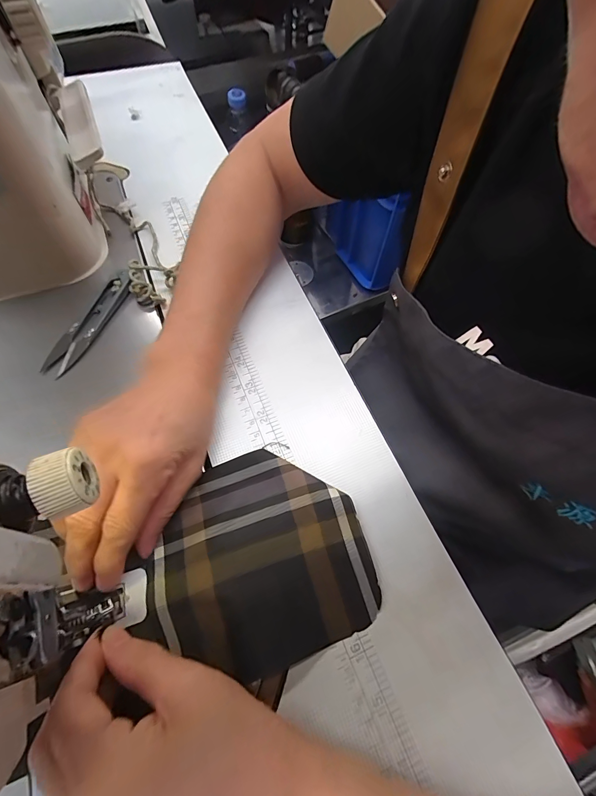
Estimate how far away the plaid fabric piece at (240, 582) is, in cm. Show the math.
Endpoints: (167, 523), (370, 624)
True size ≈ 13.5 cm
Size in pixels = √((370 - 167)² + (624 - 523)²) = 227 px
Focal length ≈ 350 px
Distance from the camera = focal length × true size / size in pixels = 350 × 13.5 / 227 = 20.8 cm
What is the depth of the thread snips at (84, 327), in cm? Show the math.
Endpoints: (127, 272), (42, 374)
True size ≈ 10.5 cm
Size in pixels = √((127 - 42)² + (374 - 272)²) = 133 px
Distance from the camera = focal length × true size / size in pixels = 350 × 10.5 / 133 = 27.6 cm
